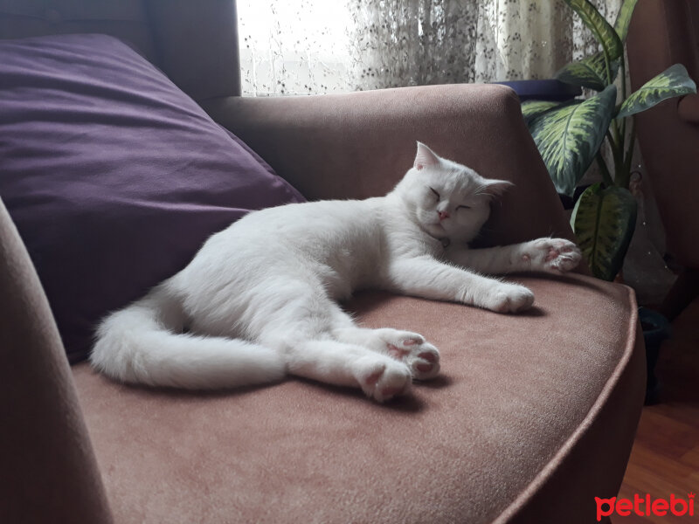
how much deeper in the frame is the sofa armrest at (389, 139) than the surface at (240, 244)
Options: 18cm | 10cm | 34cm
18cm
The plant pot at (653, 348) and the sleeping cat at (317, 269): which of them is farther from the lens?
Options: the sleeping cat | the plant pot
the plant pot
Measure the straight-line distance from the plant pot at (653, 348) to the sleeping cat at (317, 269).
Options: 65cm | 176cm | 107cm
65cm
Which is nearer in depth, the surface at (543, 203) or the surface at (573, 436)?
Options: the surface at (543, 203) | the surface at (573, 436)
the surface at (573, 436)
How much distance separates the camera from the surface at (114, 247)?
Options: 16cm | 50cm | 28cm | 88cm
88cm
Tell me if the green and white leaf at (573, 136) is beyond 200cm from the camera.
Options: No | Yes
No
